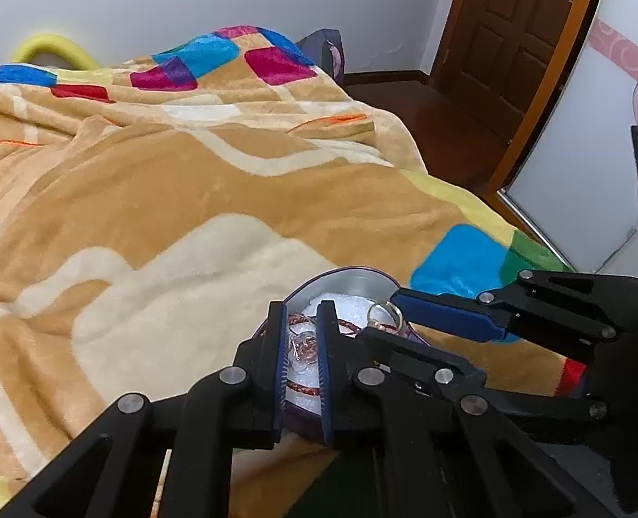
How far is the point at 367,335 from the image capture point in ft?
0.472

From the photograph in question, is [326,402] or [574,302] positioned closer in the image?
[326,402]

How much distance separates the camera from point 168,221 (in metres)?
0.210

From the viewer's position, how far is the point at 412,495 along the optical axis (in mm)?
47

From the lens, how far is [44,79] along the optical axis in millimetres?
353

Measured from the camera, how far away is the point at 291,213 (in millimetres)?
251

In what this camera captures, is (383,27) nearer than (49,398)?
No

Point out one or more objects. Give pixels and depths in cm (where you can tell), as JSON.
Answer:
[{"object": "tan blanket", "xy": [153, 215], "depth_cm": 20.8}, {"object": "small clear earring", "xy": [301, 353]}, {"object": "ring", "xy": [383, 315]}, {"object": "tin", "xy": [347, 277], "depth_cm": 19.7}, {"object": "brown door", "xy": [521, 4], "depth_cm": 107.9}]

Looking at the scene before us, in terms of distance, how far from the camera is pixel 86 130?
0.265m

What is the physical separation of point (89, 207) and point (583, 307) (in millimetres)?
299

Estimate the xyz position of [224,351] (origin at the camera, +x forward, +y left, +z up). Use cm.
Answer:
(18.2, 5.4, -5.4)

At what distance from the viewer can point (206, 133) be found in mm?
269

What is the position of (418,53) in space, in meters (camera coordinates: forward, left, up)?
(1.757, -0.655, 1.283)

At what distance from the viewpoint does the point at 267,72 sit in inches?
20.77

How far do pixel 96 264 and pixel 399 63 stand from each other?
81.93 inches

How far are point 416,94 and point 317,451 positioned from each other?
205.8 cm

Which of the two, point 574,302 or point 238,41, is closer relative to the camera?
point 574,302

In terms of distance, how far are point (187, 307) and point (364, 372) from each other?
14.3 centimetres
